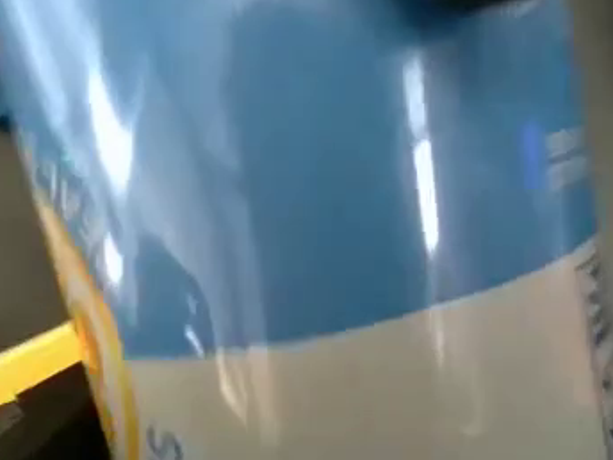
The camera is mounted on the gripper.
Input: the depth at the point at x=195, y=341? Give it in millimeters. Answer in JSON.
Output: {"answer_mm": 57}
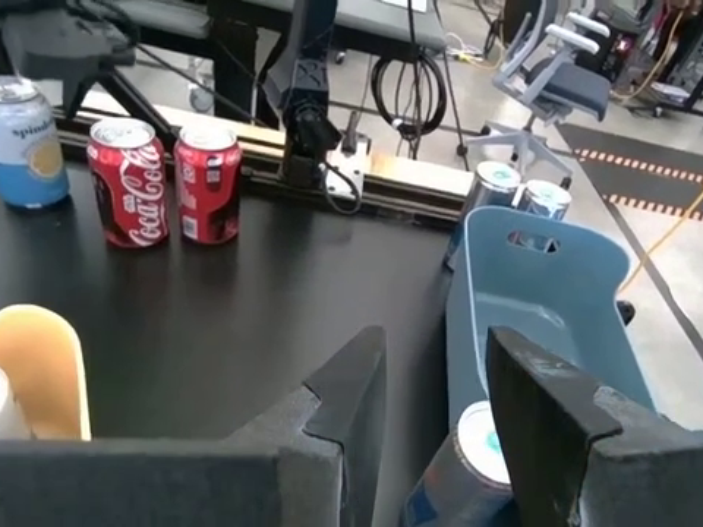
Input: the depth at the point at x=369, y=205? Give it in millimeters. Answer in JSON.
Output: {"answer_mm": 654}
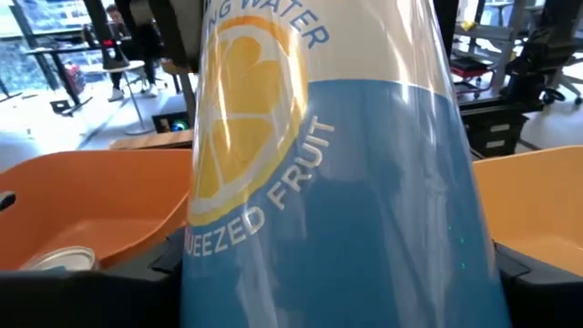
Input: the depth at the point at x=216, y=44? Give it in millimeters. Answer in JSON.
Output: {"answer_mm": 72}
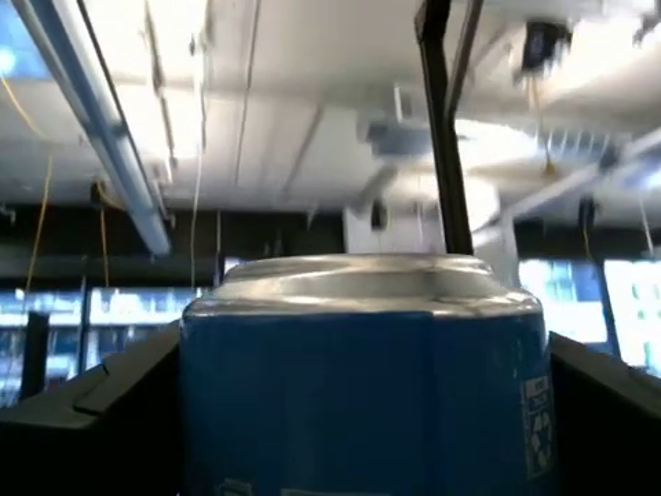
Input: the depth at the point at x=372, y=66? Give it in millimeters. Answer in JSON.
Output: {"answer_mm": 2908}
